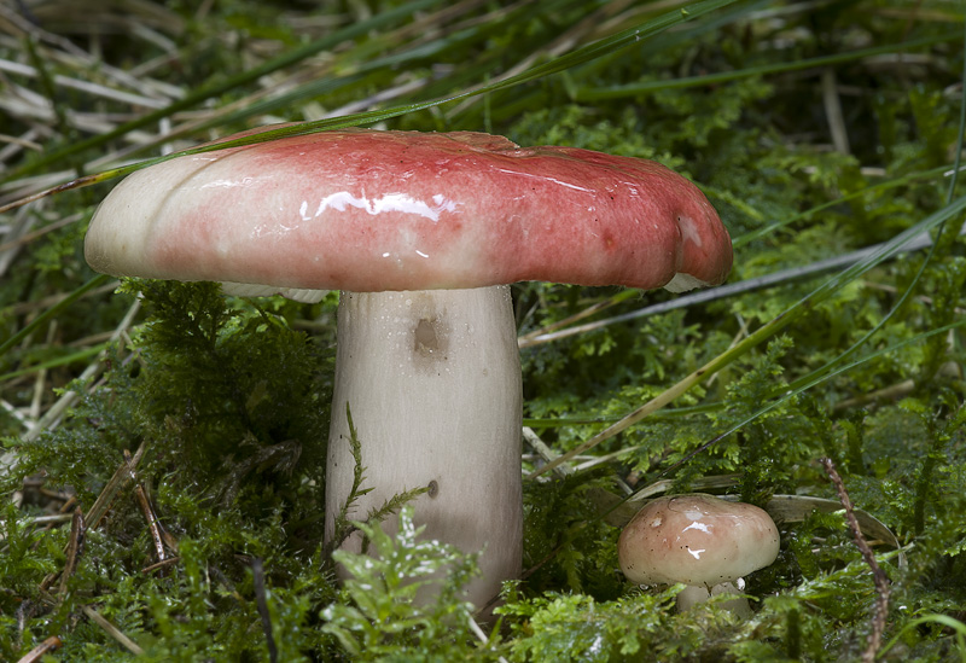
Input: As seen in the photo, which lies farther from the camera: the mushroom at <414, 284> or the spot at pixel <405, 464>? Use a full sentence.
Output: Seen from the camera, of the mushroom at <414, 284> and the spot at pixel <405, 464> the further one is the spot at pixel <405, 464>.
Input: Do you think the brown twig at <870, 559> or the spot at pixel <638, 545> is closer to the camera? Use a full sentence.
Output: The brown twig at <870, 559> and the spot at pixel <638, 545> differ in depth, and the closer of them is the brown twig at <870, 559>.
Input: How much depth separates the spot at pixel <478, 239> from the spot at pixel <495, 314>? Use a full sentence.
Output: From the viewpoint, the spot at pixel <495, 314> is farther than the spot at pixel <478, 239> by approximately 3.5 centimeters.
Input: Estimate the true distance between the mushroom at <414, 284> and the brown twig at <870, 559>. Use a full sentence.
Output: The distance from the mushroom at <414, 284> to the brown twig at <870, 559> is 7.2 centimeters.
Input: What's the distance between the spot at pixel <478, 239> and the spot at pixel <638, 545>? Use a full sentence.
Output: Going straight from the spot at pixel <478, 239> to the spot at pixel <638, 545> covers 5.9 centimeters.
